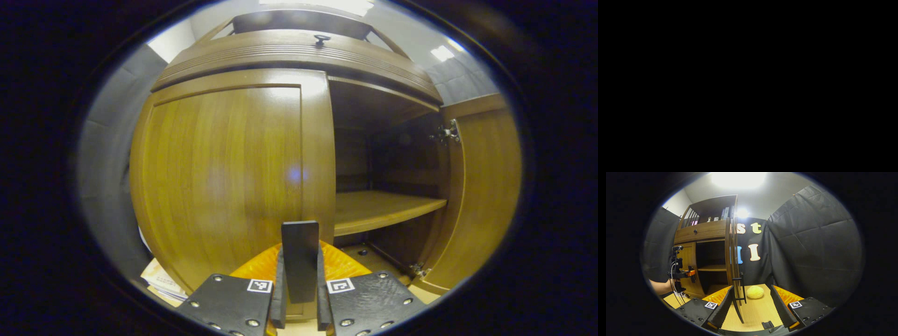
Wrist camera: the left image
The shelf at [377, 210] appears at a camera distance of 23.7 cm.
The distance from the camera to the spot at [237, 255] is 12.2 cm.
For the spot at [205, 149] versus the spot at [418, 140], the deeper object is the spot at [418, 140].
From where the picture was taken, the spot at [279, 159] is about 13.3 cm away.
